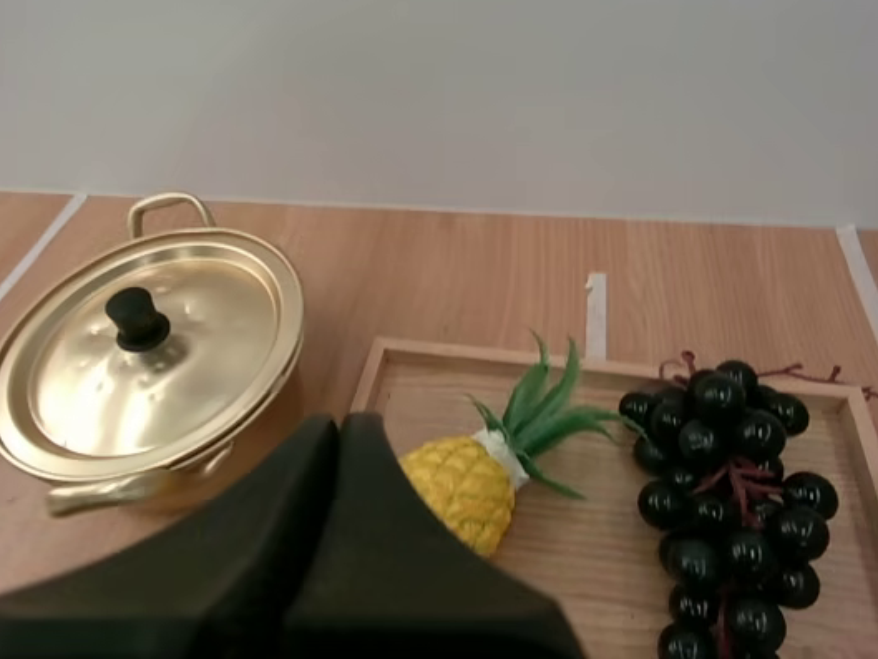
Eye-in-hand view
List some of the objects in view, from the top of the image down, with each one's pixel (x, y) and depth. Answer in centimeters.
1. yellow toy pineapple: [470, 483]; 27.1 cm
2. black grape bunch: [741, 540]; 25.2 cm

